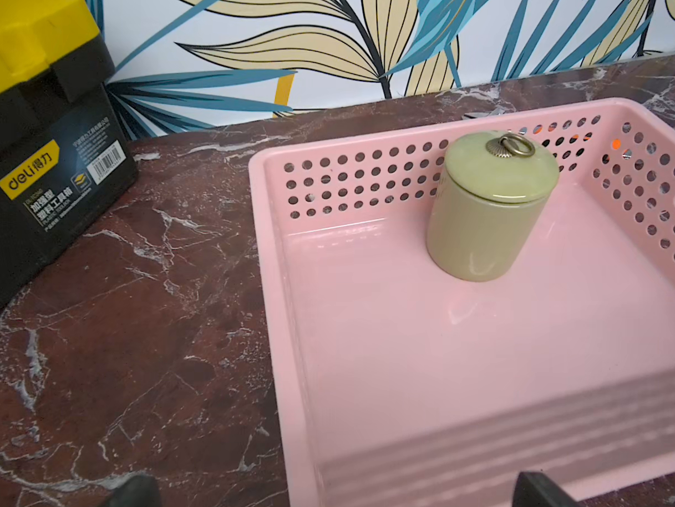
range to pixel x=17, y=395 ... 0.26m
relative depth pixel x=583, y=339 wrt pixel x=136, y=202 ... -0.10m
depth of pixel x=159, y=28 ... 0.42m
